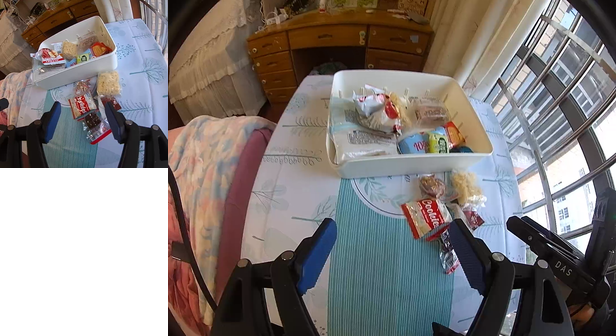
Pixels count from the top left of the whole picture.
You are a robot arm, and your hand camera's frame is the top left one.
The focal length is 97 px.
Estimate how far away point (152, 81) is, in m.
0.227
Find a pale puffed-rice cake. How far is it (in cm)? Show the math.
Pixel: (108, 84)
Edges: (96, 85), (119, 82)
Apparent size = sqrt((119 - 96)^2 + (85 - 82)^2) = 23 px
Actual size: about 6.0 cm
Depth = focal length * actual size / apparent size = 97 * 6.0 / 23 = 25.3 cm
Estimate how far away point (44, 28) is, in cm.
102.8
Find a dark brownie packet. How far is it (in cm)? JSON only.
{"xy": [92, 121], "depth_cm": 23.5}
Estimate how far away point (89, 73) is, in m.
0.300
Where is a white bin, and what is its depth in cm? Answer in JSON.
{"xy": [76, 77], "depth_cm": 31.0}
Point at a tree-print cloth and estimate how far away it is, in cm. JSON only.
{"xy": [150, 67], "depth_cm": 24.6}
